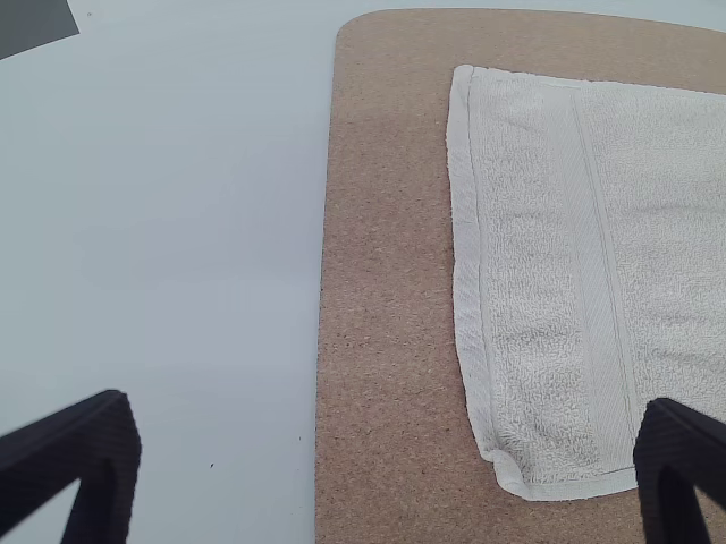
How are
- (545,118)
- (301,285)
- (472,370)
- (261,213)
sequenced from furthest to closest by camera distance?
(545,118) → (261,213) → (301,285) → (472,370)

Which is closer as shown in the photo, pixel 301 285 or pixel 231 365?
pixel 231 365

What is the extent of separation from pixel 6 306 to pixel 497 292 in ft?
0.971

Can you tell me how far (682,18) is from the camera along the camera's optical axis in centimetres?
43.5

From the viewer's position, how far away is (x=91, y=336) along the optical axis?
0.310 m

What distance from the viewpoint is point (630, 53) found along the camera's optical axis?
0.404 meters

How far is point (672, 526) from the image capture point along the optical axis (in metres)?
0.081

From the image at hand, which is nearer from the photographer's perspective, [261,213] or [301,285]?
[301,285]

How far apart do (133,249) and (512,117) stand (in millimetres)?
242

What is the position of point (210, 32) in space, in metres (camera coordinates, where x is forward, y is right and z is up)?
(0.438, -0.142, 0.198)

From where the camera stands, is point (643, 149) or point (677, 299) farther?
point (643, 149)

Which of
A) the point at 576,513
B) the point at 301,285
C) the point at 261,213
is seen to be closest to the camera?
the point at 576,513

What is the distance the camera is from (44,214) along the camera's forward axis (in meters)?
0.356

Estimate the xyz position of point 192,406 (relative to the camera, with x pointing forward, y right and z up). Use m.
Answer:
(0.289, -0.098, -0.060)

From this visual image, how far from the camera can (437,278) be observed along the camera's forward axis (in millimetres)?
316

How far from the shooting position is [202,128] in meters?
0.382

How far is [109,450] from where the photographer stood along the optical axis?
0.271 ft

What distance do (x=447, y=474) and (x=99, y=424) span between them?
208 millimetres

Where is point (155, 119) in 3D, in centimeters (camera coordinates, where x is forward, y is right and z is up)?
(39.1, -16.2, 11.3)

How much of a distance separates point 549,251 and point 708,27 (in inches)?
11.79

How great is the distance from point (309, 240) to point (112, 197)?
13.8 centimetres

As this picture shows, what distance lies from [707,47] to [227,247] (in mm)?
396

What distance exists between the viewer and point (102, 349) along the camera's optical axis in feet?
1.004
